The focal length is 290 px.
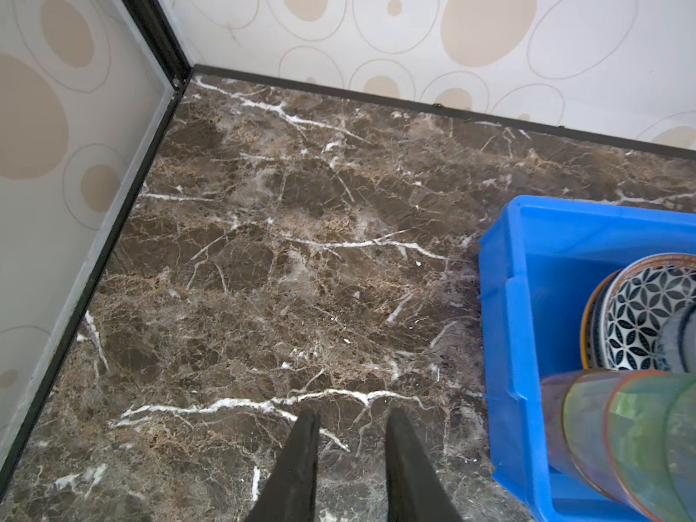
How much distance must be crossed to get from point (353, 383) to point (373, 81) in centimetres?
39.8

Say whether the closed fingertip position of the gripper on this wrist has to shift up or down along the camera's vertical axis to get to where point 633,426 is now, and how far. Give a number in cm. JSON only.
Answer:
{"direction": "down", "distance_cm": 3.7}

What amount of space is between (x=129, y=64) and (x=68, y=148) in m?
0.14

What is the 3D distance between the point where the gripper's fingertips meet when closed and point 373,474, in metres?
0.24

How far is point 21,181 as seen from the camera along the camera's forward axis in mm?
300

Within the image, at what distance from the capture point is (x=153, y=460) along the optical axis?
0.28m

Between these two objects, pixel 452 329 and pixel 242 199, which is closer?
pixel 452 329

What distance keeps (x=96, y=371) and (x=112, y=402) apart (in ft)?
0.12

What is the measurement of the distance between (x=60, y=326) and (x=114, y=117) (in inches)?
10.18

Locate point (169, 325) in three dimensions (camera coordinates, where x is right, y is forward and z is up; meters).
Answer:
(-0.195, 0.322, -0.066)

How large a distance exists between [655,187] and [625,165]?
46 millimetres

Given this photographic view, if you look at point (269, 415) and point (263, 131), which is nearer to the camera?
point (269, 415)

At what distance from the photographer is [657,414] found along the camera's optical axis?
0.508 ft

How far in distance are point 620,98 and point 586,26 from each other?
125 mm

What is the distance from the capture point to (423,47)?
39.0 cm

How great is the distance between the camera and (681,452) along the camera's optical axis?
140mm

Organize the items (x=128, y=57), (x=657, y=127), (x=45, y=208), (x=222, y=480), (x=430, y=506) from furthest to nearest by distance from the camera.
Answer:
(x=657, y=127) → (x=128, y=57) → (x=45, y=208) → (x=222, y=480) → (x=430, y=506)

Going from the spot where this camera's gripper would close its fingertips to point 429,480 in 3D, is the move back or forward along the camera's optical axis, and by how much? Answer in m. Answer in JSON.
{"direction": "back", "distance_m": 0.029}

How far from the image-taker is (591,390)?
0.20 m

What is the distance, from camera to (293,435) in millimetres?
81

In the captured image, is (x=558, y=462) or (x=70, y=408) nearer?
(x=558, y=462)

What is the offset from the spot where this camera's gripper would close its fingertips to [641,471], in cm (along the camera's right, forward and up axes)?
(15.8, 6.2, -5.5)

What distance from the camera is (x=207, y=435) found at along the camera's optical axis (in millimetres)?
290

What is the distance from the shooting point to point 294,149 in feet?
1.31

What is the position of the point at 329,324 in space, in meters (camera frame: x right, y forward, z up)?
(-0.021, 0.327, -0.067)

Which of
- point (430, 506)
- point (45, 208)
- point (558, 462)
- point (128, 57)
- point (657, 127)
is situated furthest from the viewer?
point (657, 127)

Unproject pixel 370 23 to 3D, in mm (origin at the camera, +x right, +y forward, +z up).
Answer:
(29, 376, 286)
